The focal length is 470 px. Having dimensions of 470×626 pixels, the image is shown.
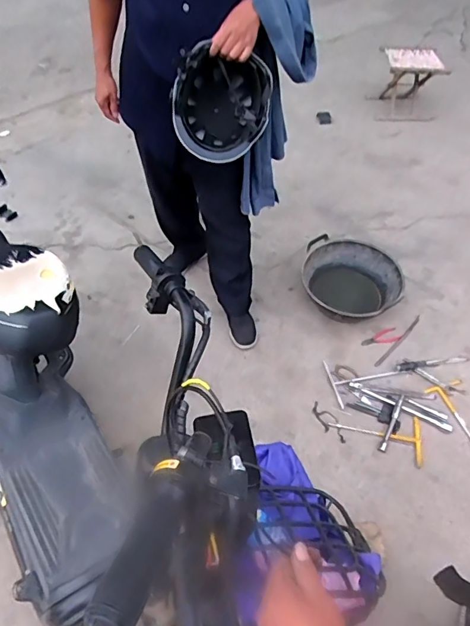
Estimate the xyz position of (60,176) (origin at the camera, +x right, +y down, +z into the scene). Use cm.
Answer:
(-81.9, -64.1, 219.2)

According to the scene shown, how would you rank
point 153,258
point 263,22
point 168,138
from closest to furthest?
1. point 153,258
2. point 263,22
3. point 168,138

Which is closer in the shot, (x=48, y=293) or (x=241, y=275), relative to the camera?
(x=48, y=293)

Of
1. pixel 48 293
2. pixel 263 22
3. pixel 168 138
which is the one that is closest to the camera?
pixel 48 293

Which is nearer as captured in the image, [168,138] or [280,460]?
[280,460]

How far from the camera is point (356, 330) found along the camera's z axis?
5.476ft

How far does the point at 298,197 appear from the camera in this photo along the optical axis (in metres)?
2.119

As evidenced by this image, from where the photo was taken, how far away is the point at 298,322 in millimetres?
1694

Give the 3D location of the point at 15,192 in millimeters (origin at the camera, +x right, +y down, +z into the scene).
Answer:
(-948, -520, 2022)

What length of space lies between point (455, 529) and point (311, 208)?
1.353 m

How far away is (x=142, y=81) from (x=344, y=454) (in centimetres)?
118.6

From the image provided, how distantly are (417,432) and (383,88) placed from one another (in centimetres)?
176.8

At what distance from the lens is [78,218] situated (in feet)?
6.688

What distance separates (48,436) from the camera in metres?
1.061

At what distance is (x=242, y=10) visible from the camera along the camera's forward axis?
0.996 metres

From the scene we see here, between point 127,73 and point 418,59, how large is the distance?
5.730ft

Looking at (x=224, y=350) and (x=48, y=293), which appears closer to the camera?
(x=48, y=293)

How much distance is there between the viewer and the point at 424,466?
4.620ft

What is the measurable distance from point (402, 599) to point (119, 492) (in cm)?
75.2

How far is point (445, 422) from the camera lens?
1.465 metres

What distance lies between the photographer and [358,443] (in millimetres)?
1442

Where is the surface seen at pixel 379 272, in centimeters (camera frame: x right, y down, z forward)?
(53.9, -14.9, 174.5)

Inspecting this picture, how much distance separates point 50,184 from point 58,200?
136 mm
